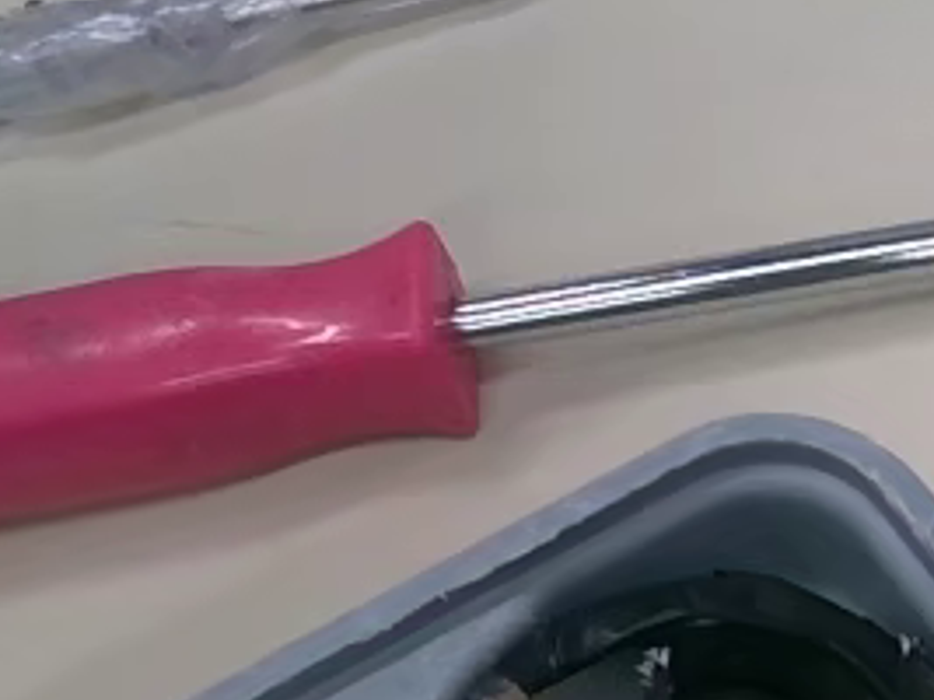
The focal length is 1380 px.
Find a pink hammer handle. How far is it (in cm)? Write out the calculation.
Position in the image: (134, 386)
Edge pixels: (52, 293), (91, 507)
Size in the image = sqrt((91 - 52)^2 + (507 - 293)^2) = 218 px
Physical size ≈ 2.4 cm
Depth = focal length * physical size / size in the image = 1380 * 2.4 / 218 = 15.2 cm
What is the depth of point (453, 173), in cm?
17.8
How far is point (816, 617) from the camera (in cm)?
10.7
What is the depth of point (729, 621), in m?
0.11
